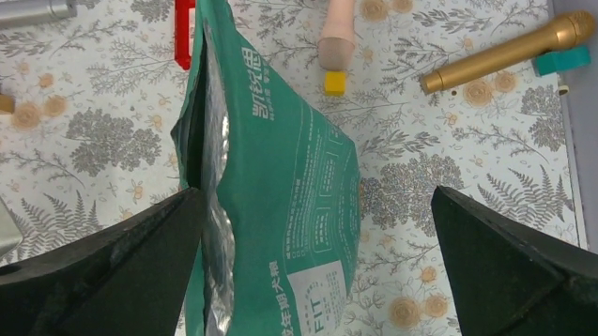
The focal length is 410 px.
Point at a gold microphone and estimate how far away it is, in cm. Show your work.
Pixel: (568, 30)
Edges: (421, 79), (595, 21)
Size in the image = sqrt((595 - 421)^2 + (79 - 21)^2) = 183 px
True size: about 23.4 cm
Depth = focal length * true size / size in the image = 410 * 23.4 / 183 = 52.4 cm
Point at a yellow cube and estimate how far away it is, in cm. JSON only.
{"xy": [336, 77], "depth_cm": 52.5}
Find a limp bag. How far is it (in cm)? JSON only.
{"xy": [267, 157], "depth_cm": 21.2}
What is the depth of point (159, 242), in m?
0.111
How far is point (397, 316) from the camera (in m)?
0.507
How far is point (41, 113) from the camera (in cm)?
54.4
